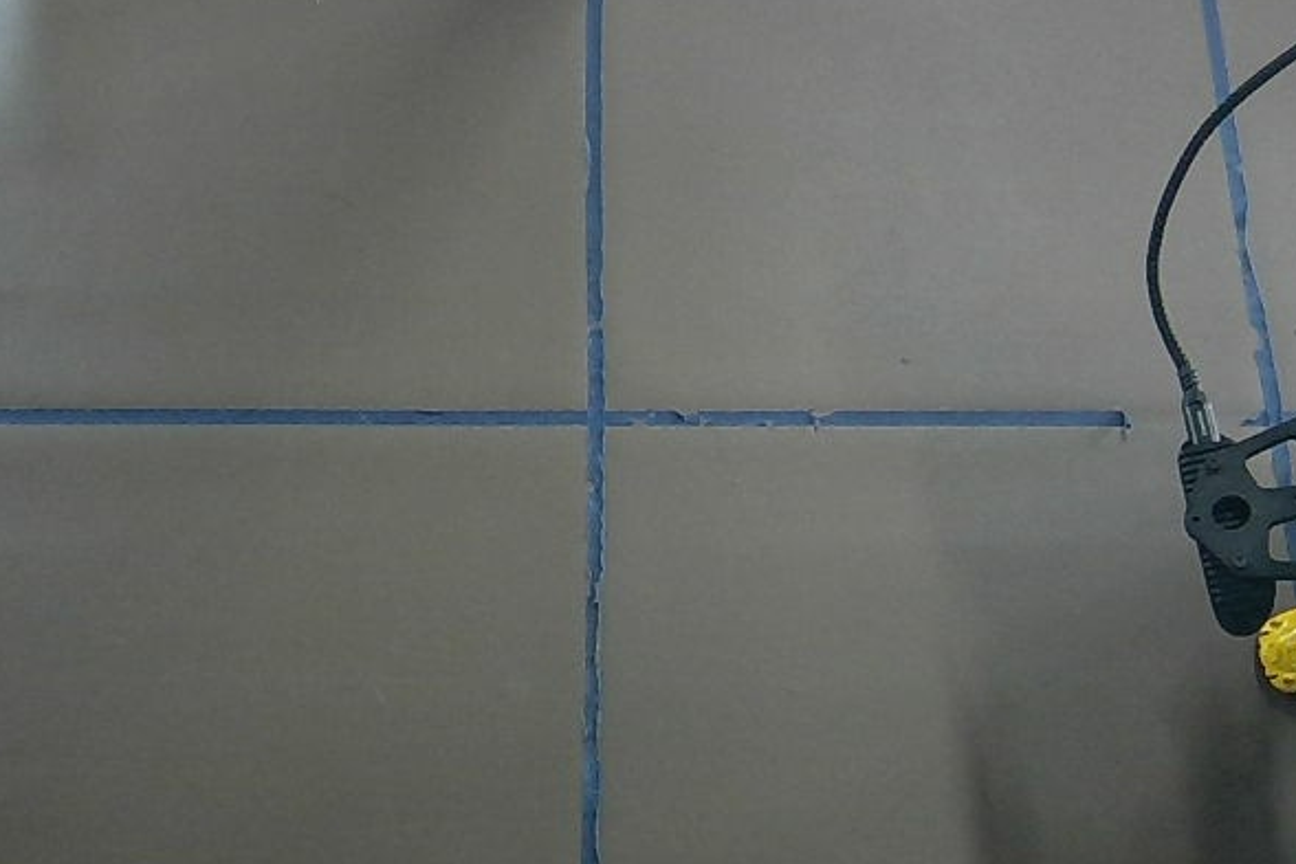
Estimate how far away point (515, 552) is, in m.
0.864
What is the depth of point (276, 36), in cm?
98.8
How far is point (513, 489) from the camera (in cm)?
88.4
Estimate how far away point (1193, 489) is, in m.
0.650
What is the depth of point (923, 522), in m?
0.877
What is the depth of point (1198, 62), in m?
0.988
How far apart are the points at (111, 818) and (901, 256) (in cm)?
56.1
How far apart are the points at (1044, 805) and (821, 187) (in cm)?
40.3
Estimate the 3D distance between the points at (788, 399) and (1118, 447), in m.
0.193
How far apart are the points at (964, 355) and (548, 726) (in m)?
0.334
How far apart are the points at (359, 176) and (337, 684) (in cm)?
32.9
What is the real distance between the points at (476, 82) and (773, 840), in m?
0.520
